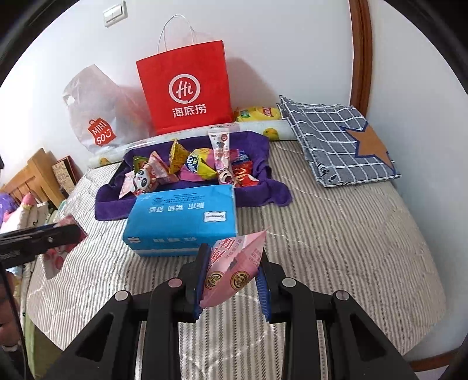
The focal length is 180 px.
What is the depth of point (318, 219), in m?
0.267
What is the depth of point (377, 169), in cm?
30.2
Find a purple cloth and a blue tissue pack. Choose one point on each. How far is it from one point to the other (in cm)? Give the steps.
Purple cloth: pixel (109, 207), depth: about 29.3 cm
Blue tissue pack: pixel (171, 222), depth: about 21.8 cm
Gap in the image plane: about 16.0 cm
Depth gap = 29.3 - 21.8 = 7.5 cm
Distance = sqrt(gap in the image plane^2 + depth gap^2) = sqrt(16.0^2 + 7.5^2) = 17.7 cm
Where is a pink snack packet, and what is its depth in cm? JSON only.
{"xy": [234, 259], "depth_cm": 9.2}
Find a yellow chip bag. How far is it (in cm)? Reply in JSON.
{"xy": [177, 155], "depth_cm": 34.5}
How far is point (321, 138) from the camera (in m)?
0.364
